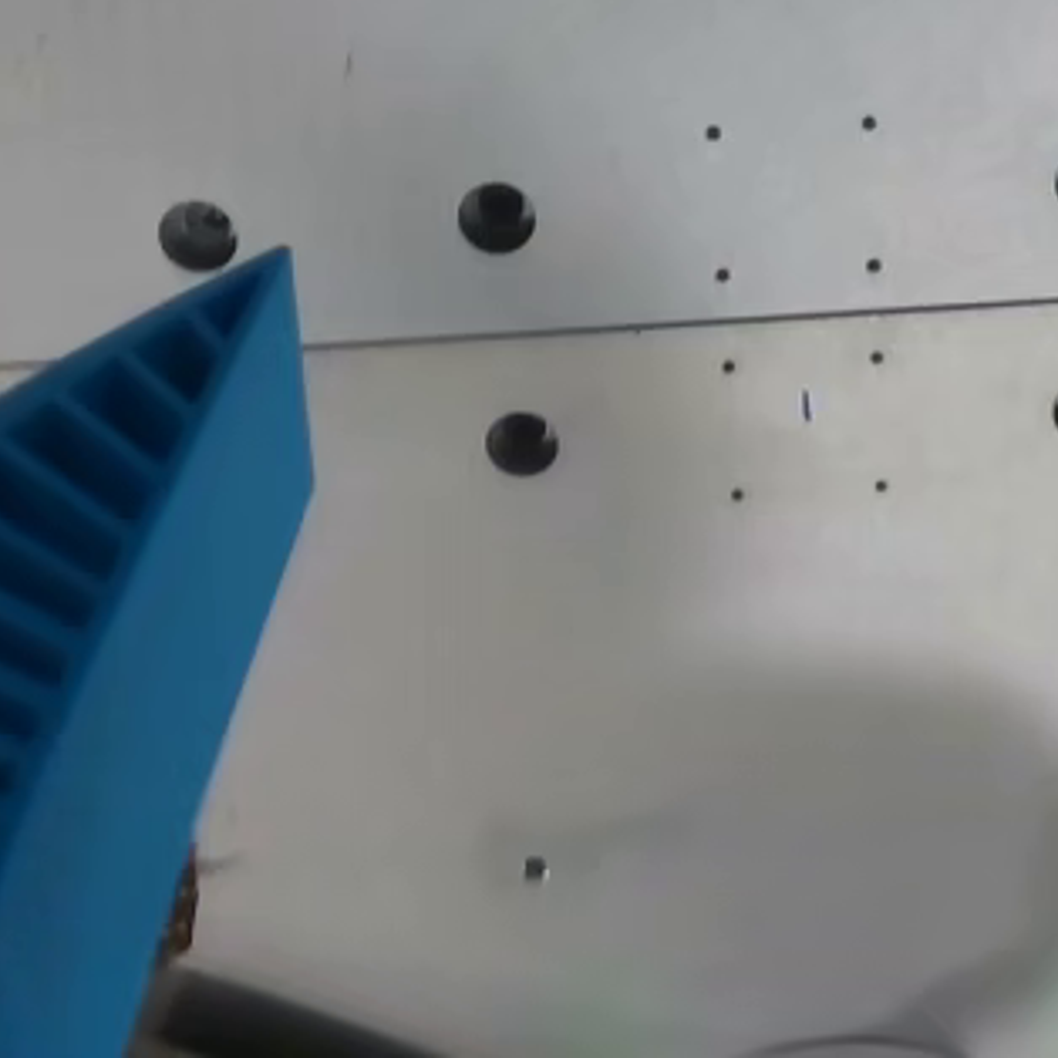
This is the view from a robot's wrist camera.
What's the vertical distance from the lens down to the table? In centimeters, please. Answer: 44.2 centimeters.
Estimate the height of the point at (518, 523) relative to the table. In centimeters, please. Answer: 0.0 centimeters.
